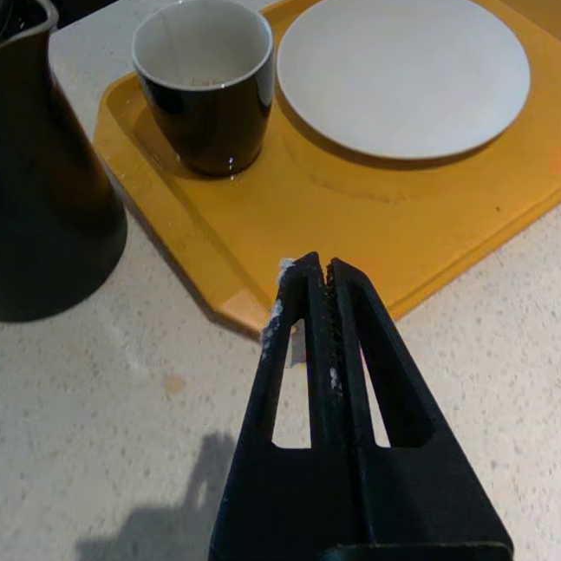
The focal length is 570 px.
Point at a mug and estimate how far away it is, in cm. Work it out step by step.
Pixel: (204, 63)
Opposite edges: (142, 89), (273, 85)
Size in the image = sqrt((273 - 142)^2 + (89 - 85)^2) = 131 px
Real size ≈ 8.5 cm
Depth = focal length * real size / size in the image = 570 * 8.5 / 131 = 37.0 cm
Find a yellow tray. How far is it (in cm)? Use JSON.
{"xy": [412, 219], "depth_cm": 40.2}
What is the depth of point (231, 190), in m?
0.416
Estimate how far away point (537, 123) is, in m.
0.445
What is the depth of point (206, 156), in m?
0.395
